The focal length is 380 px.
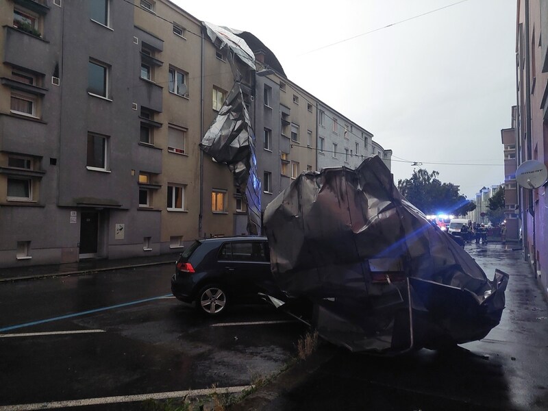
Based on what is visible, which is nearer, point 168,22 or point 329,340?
point 329,340

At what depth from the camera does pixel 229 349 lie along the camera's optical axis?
17.6 ft

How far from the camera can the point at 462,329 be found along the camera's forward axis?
14.6 feet

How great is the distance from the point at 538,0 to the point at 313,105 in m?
28.5

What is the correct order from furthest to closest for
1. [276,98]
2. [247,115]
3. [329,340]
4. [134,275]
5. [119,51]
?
[276,98], [247,115], [119,51], [134,275], [329,340]

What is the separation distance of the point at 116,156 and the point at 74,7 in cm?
634

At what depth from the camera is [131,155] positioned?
18.5 metres

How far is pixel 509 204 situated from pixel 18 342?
35.9 meters

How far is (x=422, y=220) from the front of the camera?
4.63 m

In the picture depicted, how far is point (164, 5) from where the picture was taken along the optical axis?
67.8ft

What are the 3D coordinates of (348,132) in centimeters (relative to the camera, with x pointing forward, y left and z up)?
(4419, -854, 838)

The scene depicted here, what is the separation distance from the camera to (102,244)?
1752cm

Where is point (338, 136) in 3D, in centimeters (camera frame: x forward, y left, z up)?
(4169, -694, 746)

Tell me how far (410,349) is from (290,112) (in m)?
29.9

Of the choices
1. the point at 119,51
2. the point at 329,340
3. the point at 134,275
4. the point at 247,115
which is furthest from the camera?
the point at 247,115

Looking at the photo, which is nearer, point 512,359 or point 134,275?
point 512,359

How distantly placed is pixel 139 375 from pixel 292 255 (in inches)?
88.2

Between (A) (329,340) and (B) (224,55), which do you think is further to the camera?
(B) (224,55)

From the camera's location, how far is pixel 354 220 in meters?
4.43

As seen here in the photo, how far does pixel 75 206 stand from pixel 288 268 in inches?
546

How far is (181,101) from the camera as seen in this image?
21.5m

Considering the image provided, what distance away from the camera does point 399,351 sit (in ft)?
14.0

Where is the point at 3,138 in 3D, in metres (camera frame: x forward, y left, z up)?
(13.66, 9.63, 2.40)
